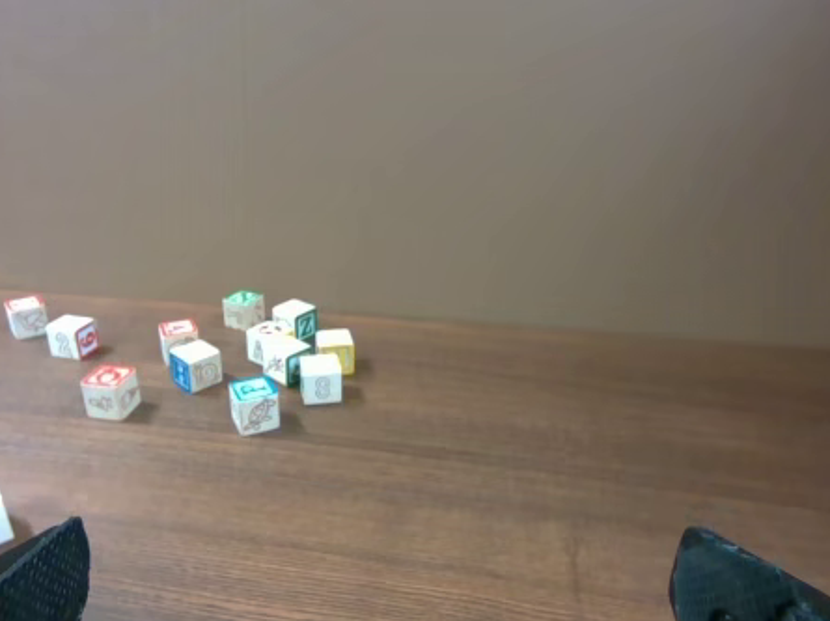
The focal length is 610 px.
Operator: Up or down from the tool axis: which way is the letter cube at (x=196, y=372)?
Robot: Down
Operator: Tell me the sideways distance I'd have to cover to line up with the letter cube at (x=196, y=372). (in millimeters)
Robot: Left by 148mm
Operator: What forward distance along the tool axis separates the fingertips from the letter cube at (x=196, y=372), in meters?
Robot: 0.351m
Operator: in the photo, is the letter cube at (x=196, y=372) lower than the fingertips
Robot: No
